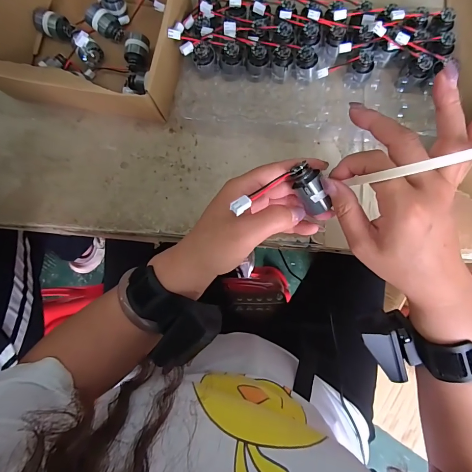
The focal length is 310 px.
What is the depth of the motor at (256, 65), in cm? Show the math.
Opposite edges: (260, 44), (254, 81)
Physical size ≈ 4.7 cm
Apparent size = √((260 − 254)² + (81 − 44)²) = 37 px
Distance = focal length × physical size ÷ apparent size = 310 × 4.7 ÷ 37 = 39.4 cm
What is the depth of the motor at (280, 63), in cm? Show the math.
Opposite edges: (285, 45), (278, 81)
Physical size ≈ 4.5 cm
Apparent size = √((285 − 278)² + (81 − 45)²) = 37 px
Distance = focal length × physical size ÷ apparent size = 310 × 4.5 ÷ 37 = 37.7 cm
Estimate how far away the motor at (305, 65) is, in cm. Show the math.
Opposite edges: (308, 46), (304, 80)
Physical size ≈ 4.3 cm
Apparent size = √((308 − 304)² + (80 − 46)²) = 34 px
Distance = focal length × physical size ÷ apparent size = 310 × 4.3 ÷ 34 = 39.2 cm
